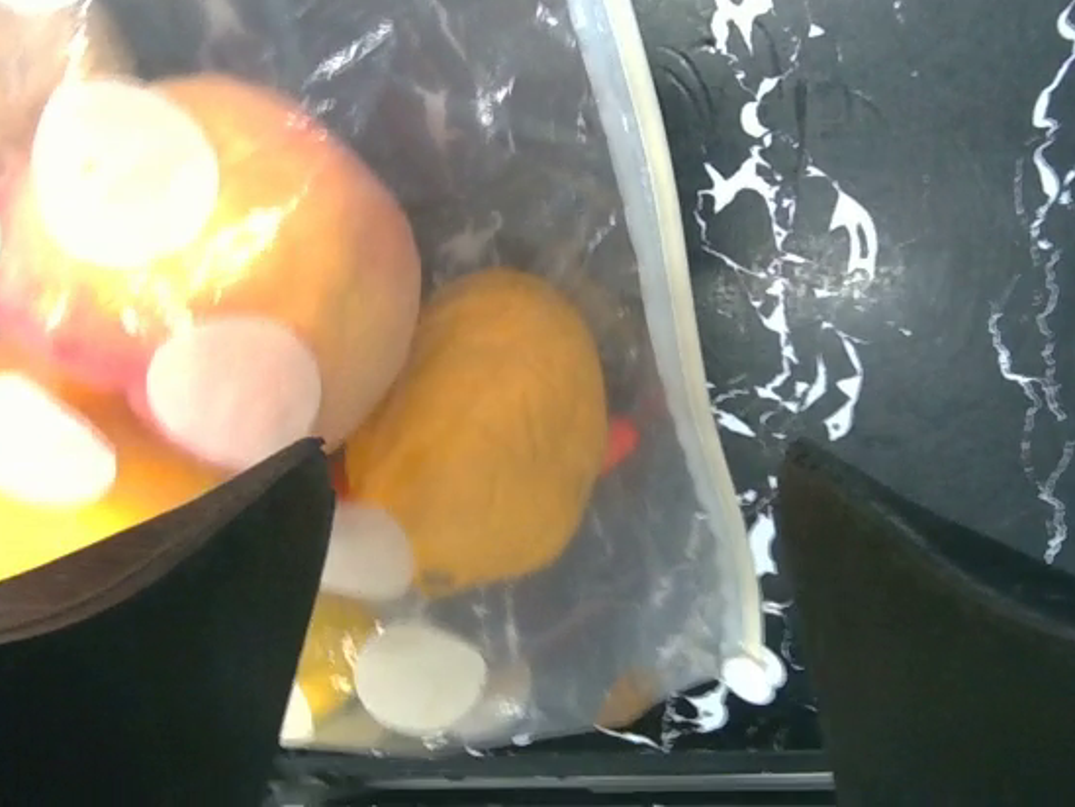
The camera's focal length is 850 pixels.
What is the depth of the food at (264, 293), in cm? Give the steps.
True size ≈ 7.3 cm
Edges: (33, 140), (392, 378)
Size in pixels = √((392 - 33)² + (378 - 140)²) = 431 px
Distance from the camera = focal length × true size / size in pixels = 850 × 7.3 / 431 = 14.4 cm
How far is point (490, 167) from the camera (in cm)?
25.3
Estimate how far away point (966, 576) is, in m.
0.089
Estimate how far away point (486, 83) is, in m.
0.246
